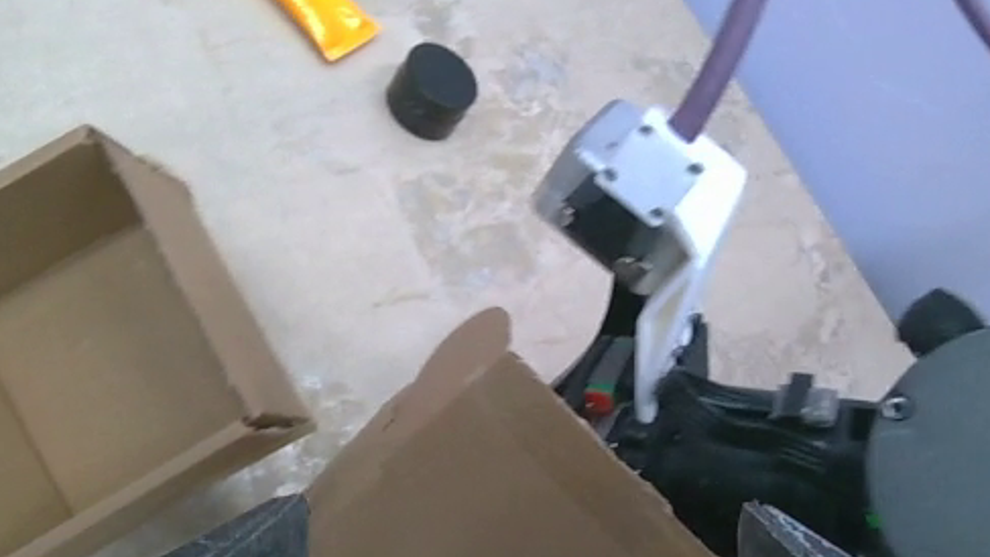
**In camera depth, does carrying the smooth black lid at (434, 88) to the box at (90, 364) take it farther from the lens or closer to the lens?
a. closer b. farther**
a

**In the photo, is the smooth black lid at (434, 88) further right or further left than the box at (90, 364)?
a. left b. right**
b

**The smooth black lid at (434, 88) remains still. In the picture, must the box at (90, 364) travel down or up to get to it?
a. down b. up**
b

